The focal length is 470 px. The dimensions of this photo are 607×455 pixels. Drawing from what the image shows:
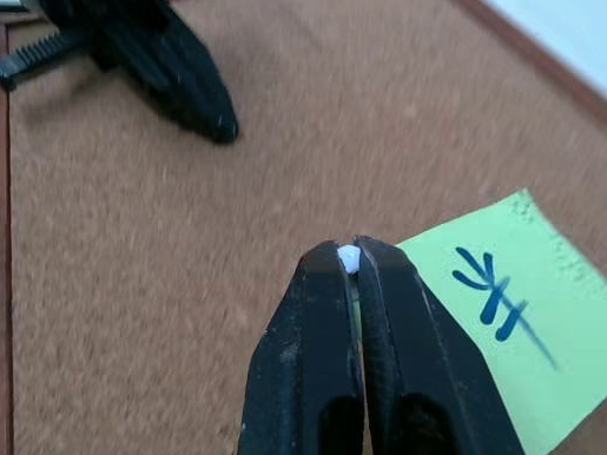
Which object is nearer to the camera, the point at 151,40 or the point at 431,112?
the point at 151,40

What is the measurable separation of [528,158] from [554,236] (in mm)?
78

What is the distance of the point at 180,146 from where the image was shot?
0.200 metres

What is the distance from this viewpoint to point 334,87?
8.99 inches

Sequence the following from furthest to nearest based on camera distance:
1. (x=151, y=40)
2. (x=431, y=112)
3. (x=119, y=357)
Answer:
(x=431, y=112) > (x=151, y=40) > (x=119, y=357)

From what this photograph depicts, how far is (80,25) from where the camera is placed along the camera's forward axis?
0.206 m

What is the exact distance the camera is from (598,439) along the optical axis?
13.6cm

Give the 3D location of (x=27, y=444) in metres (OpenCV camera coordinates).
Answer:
(-0.076, 0.060, 0.130)

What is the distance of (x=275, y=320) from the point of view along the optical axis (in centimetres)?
7.4

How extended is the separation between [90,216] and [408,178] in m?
0.128

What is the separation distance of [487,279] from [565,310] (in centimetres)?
2.2

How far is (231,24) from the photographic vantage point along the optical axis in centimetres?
26.3

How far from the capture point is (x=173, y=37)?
19.5 centimetres

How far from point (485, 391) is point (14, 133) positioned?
21.9 cm

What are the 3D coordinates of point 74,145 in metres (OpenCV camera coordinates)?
(-0.100, -0.036, 0.199)

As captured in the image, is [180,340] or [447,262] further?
[180,340]

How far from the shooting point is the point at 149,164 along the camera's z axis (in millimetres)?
193

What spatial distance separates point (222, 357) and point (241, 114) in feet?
0.377

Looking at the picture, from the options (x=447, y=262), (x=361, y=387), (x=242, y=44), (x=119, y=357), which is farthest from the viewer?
(x=242, y=44)

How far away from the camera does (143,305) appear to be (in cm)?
15.5

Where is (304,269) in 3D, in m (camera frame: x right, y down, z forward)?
(0.000, 0.007, 0.083)

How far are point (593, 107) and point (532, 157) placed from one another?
5.6 centimetres

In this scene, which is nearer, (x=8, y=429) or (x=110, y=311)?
(x=8, y=429)
